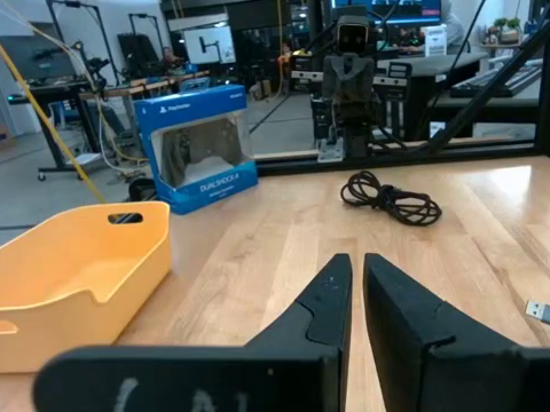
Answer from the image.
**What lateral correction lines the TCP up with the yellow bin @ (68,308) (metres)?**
left: 0.205

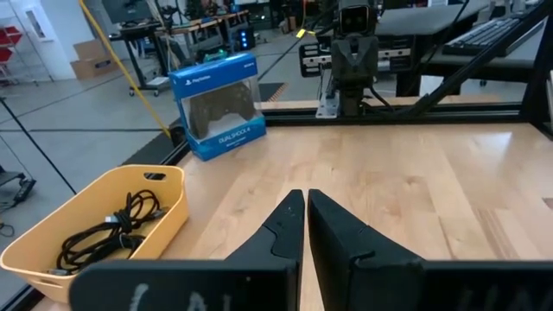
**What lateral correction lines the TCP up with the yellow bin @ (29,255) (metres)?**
left: 0.311

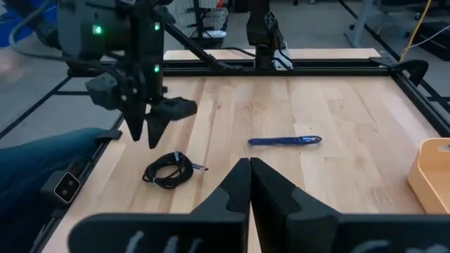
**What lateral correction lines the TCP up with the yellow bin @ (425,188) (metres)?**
right: 0.296

